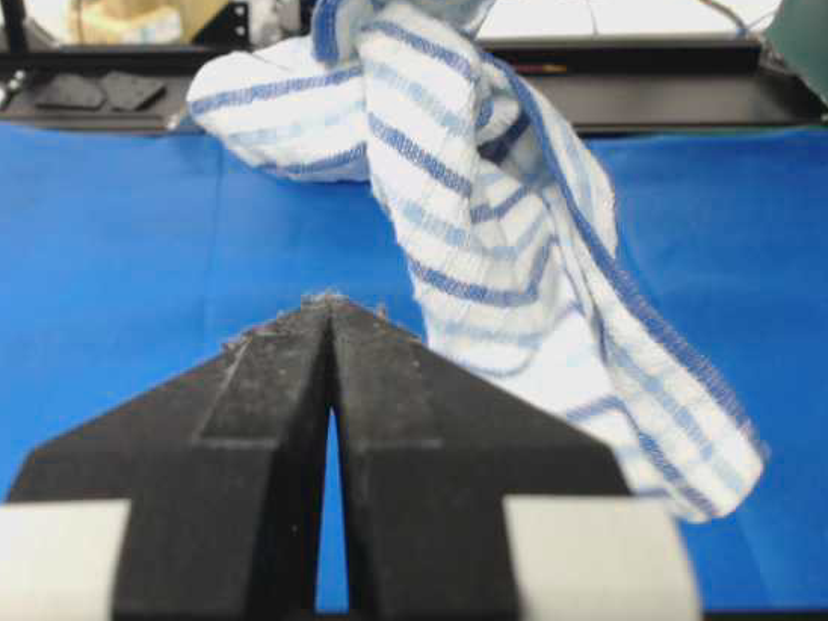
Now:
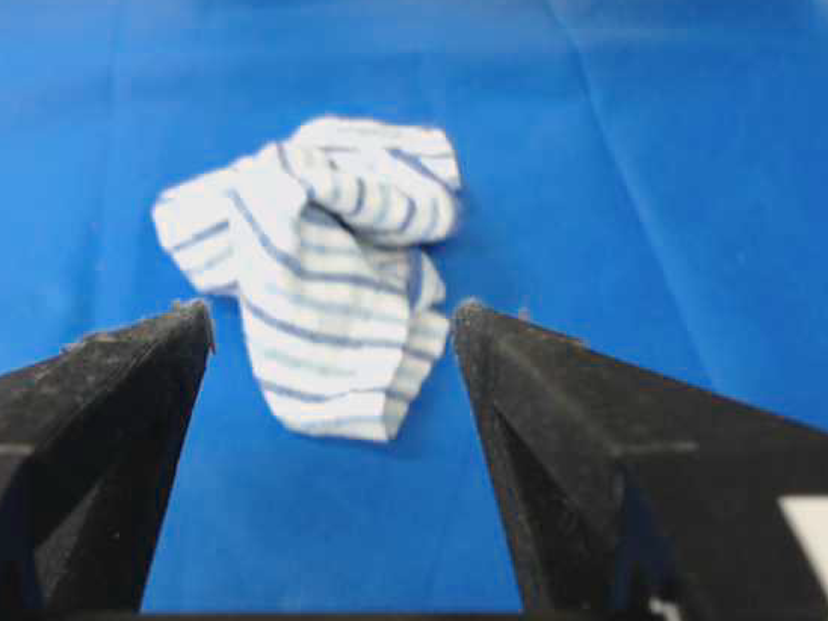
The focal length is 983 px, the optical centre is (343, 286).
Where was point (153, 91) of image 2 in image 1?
[249, 318]
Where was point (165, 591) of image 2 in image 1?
out of view
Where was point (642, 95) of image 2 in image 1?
[722, 345]
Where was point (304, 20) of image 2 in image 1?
[393, 252]
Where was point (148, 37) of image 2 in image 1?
[247, 263]
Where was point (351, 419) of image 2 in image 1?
out of view
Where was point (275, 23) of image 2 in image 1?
[366, 254]
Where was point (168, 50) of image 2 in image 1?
[265, 277]
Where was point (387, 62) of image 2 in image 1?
hidden
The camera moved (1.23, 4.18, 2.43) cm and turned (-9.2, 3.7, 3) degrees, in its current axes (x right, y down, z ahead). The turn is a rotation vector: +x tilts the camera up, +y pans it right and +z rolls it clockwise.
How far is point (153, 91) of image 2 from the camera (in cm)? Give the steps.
Match in image 1: (249, 318)
Lens distortion: small
With the camera's turn undone = (249, 318) rotated by (9.2, -3.7, -3) degrees = (181, 166)
Shift in y = 166 - 91 = 75 px
Pixels from centre = 166 - 286 = -120 px
Depth = (focal length * move down - pixels from centre * move ahead) / shift = (983 * 4.18 - (-120) * 2.43) / 75 = (4108.94 - (-291.6)) / 75 = 4400.54 / 75 = 58.7 cm
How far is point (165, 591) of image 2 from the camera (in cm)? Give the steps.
Match in image 1: out of view, so can't triangulate
Depth ~ 36.0 cm
